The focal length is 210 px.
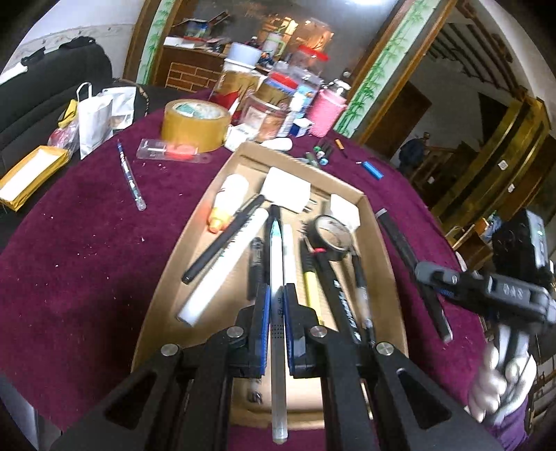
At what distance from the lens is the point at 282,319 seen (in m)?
0.11

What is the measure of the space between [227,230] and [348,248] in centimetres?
13.6

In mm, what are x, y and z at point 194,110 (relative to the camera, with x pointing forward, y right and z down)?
(292, -136, -202)

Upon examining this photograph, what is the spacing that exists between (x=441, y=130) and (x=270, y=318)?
18.394ft

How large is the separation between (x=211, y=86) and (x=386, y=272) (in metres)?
1.30

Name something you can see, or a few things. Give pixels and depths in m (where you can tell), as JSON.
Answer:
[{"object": "pink cup", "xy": [328, 112], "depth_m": 0.505}, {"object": "white pen", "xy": [277, 264], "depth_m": 0.138}, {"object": "blue pen", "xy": [130, 177], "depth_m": 0.187}, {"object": "cardboard tray", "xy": [380, 242], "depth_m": 0.246}, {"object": "black tape roll", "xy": [330, 235]}]

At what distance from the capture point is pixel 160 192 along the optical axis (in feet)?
0.67

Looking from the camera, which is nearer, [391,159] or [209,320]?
[209,320]

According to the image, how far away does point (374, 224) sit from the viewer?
268 millimetres

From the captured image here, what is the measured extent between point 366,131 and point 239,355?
4.976ft

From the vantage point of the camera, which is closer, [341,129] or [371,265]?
[371,265]

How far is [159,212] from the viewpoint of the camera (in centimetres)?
18.7

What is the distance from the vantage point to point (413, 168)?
9.304 feet

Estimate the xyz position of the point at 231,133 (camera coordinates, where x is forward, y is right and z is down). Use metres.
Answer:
(0.299, -0.069, -0.155)

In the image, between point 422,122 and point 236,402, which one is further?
point 422,122

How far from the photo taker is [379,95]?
1.11m

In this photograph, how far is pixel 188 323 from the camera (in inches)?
5.01

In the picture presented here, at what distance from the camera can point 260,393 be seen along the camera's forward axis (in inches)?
4.71
